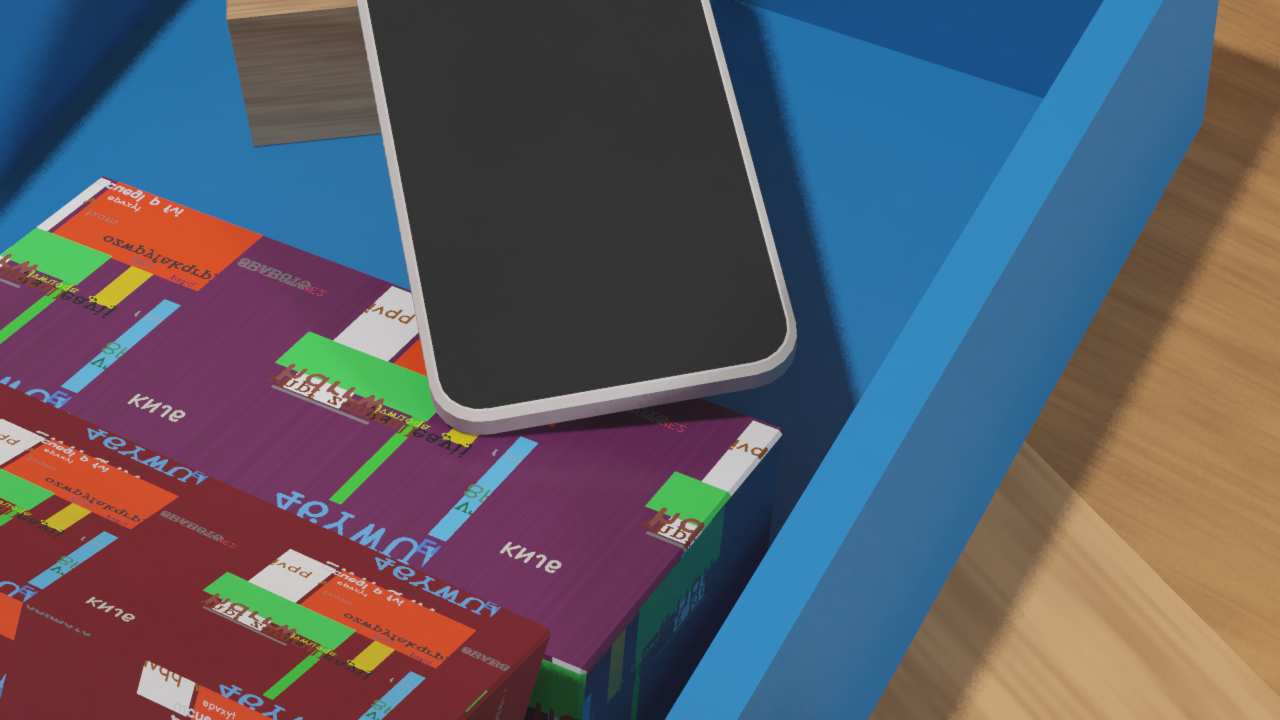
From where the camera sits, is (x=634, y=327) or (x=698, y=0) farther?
(x=698, y=0)

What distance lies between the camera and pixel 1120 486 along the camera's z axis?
64.8 cm

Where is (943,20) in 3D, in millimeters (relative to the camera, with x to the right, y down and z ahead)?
(72, -81, 718)

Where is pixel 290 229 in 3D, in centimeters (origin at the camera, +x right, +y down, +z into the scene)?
(-8.2, -3.1, 70.5)

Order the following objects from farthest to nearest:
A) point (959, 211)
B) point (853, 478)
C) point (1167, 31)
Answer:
point (959, 211)
point (1167, 31)
point (853, 478)

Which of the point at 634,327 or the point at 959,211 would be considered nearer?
the point at 634,327

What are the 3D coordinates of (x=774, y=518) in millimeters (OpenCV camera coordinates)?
(29, 34, 643)

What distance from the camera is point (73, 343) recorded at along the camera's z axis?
2.021 feet

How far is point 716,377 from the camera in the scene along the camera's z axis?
23.61 inches

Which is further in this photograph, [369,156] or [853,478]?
[369,156]

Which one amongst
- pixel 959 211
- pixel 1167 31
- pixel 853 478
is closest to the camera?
pixel 853 478

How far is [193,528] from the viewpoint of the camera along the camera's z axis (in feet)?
1.73

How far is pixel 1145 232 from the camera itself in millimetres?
695

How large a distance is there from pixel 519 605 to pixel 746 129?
19.3cm

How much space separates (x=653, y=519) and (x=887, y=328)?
0.370ft

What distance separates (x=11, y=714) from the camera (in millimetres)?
496

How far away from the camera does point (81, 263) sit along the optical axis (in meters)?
0.64

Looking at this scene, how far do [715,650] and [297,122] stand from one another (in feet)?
0.77

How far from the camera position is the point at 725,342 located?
603mm

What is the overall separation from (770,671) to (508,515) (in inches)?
2.86

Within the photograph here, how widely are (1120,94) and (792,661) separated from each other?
0.514 ft

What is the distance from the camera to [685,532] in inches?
22.89
